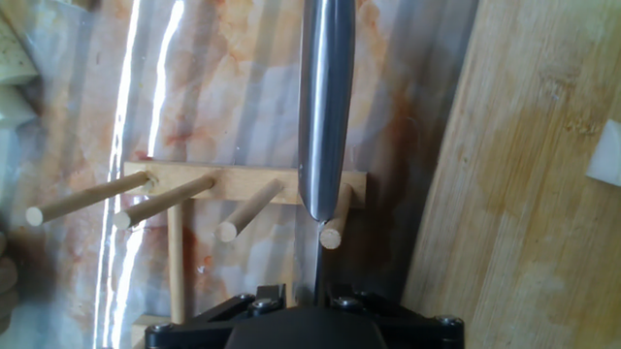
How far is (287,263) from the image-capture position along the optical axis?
0.957 feet

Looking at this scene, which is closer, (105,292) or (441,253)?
(441,253)

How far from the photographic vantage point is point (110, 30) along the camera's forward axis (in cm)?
28.6

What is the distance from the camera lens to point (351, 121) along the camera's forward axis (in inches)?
10.75

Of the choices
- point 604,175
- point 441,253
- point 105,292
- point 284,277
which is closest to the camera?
point 604,175

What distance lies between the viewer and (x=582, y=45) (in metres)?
0.233

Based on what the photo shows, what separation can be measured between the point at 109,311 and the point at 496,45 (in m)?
0.310

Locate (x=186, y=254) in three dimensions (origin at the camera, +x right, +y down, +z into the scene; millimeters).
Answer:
(-87, 58, 303)

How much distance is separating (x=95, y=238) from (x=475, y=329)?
0.260 meters

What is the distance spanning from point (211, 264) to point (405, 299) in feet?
0.430

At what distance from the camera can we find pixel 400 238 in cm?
28.0

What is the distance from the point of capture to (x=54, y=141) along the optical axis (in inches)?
11.97

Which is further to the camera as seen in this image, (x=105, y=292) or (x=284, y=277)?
(x=105, y=292)

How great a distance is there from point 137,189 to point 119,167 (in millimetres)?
27

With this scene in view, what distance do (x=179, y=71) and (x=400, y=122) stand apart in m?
0.145

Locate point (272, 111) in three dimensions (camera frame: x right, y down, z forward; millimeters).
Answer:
(-26, -37, 279)

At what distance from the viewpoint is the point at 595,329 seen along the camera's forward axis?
0.254 metres

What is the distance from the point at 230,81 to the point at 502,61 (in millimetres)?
161

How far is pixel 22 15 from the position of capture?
0.293 meters

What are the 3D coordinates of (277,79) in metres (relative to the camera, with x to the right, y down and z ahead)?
(-0.022, -0.058, 0.276)

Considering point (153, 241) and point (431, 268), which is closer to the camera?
point (431, 268)

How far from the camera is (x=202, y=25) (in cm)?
27.7

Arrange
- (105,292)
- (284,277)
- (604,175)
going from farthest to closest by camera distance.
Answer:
(105,292)
(284,277)
(604,175)
